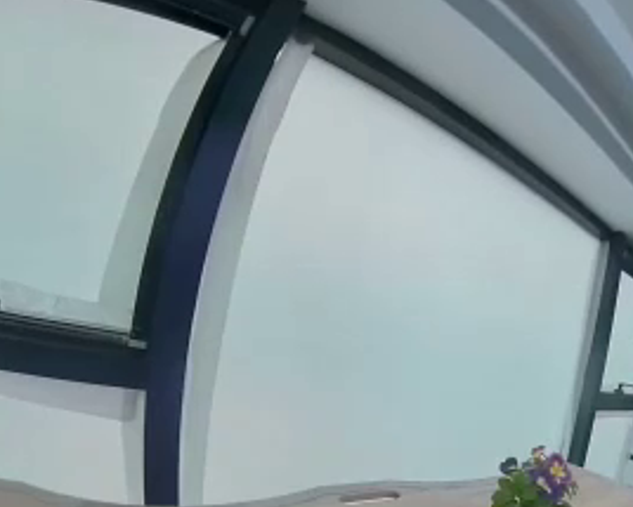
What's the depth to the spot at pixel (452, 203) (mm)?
1118 millimeters
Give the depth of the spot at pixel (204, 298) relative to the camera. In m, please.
0.885 meters
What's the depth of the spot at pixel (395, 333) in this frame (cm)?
101.8 centimeters
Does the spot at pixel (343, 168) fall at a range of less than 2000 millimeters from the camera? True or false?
true
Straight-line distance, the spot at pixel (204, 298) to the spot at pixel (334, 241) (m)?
0.348 meters
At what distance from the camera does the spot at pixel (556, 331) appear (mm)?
1242 millimeters
